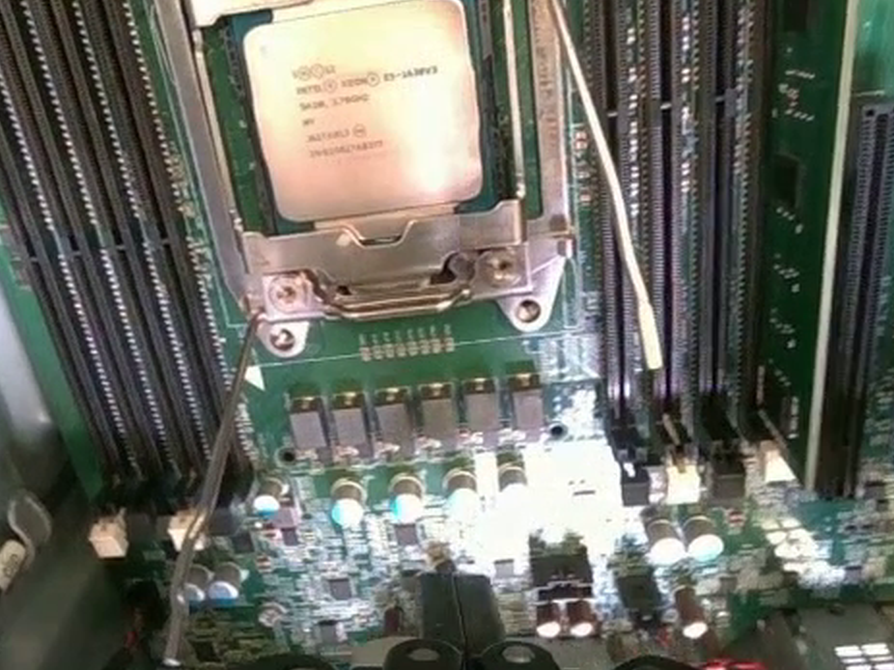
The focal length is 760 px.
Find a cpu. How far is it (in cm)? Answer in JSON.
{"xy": [365, 97], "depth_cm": 14.6}
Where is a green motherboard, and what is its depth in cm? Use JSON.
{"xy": [418, 470], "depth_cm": 19.2}
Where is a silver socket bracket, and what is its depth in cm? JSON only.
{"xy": [362, 267], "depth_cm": 16.2}
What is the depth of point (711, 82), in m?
0.14
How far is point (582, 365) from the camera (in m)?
0.18
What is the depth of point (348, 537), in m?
0.20
